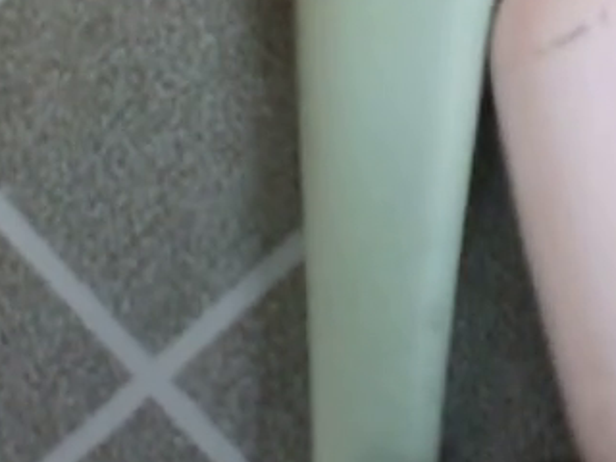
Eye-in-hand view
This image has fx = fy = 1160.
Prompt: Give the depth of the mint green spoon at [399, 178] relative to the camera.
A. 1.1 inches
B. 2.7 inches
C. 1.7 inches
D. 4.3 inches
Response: D

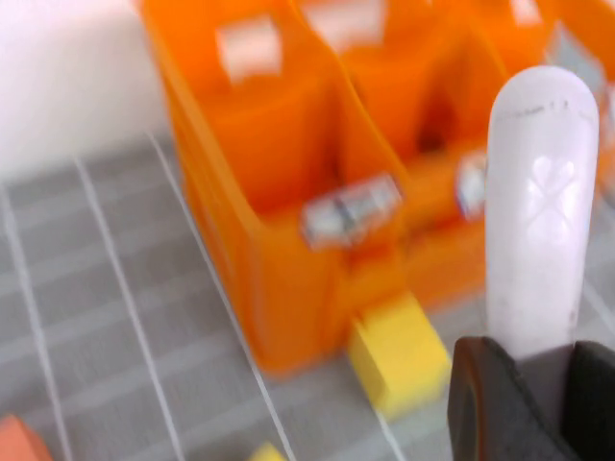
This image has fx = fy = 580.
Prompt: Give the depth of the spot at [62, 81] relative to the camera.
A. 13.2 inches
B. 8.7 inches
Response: A

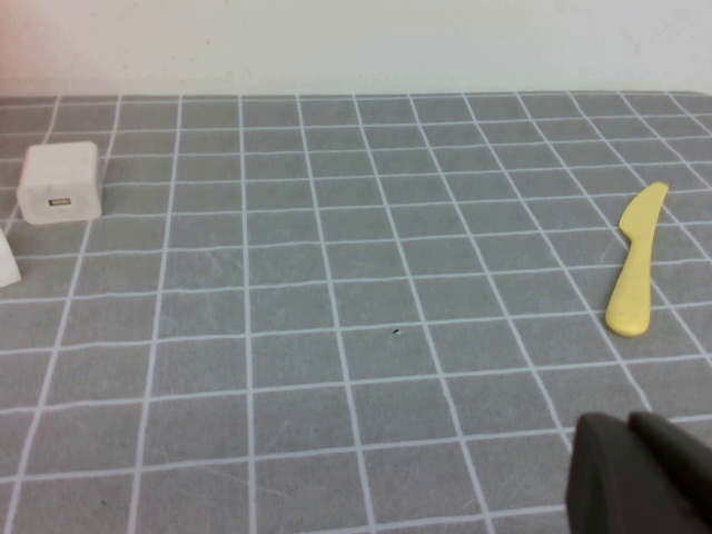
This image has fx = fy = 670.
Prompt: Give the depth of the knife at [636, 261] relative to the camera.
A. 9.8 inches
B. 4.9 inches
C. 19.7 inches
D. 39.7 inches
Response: C

